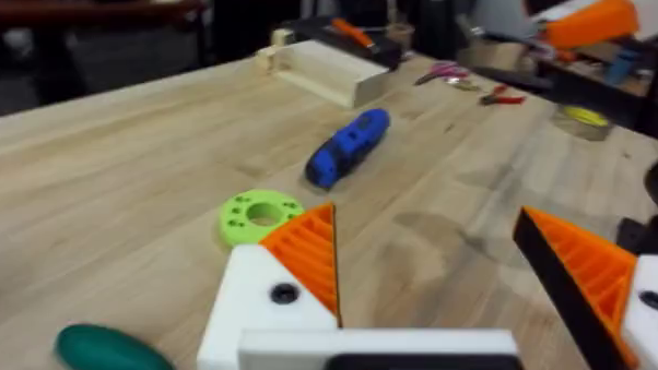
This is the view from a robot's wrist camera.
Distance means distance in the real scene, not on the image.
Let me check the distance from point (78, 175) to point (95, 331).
In the real scene, point (78, 175) and point (95, 331) are separated by 9.2 inches, point to point.
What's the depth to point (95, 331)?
In camera coordinates, point (95, 331) has a depth of 11.0 inches.
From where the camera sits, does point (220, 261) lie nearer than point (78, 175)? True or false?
True.
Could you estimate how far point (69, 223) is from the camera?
In this image, the depth of point (69, 223) is roughly 15.3 inches.
